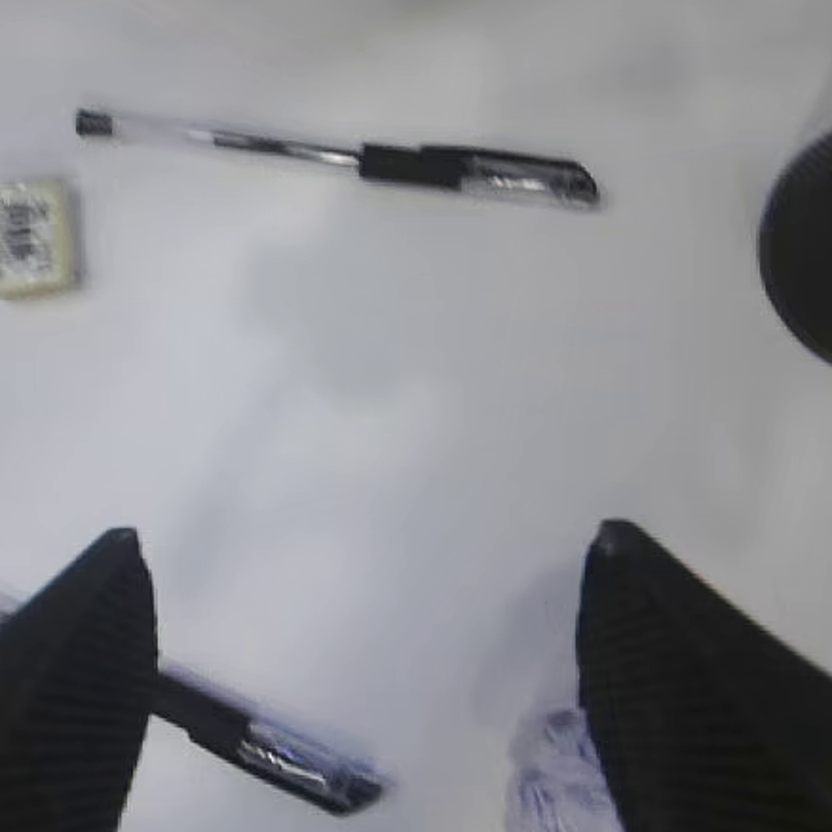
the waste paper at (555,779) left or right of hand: right
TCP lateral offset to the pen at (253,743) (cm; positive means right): -2.6
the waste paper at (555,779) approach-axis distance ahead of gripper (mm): 60
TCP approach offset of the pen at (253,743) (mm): 82
